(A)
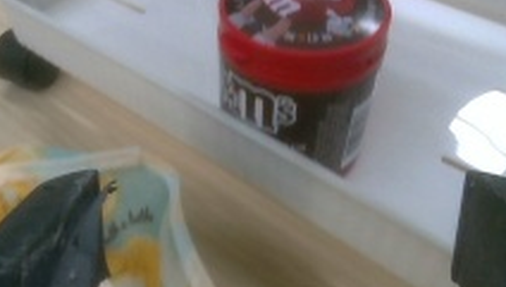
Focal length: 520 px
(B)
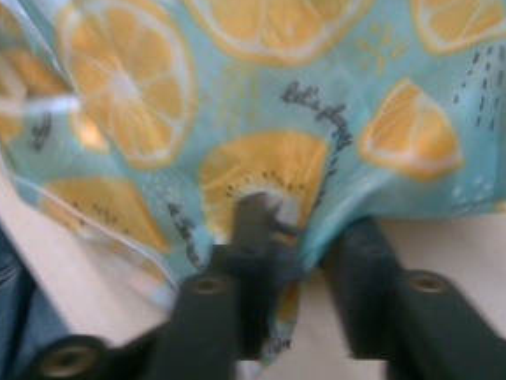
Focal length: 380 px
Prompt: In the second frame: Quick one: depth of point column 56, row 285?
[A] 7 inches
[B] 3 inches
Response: A

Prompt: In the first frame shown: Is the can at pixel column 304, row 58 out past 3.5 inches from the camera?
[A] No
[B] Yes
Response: B

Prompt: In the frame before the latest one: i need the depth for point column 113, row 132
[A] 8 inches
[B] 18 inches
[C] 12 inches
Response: C

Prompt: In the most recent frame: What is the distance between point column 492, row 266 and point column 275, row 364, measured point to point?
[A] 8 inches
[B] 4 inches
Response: B

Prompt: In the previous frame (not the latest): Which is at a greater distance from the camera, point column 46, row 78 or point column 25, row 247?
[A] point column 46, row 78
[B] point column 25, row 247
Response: A

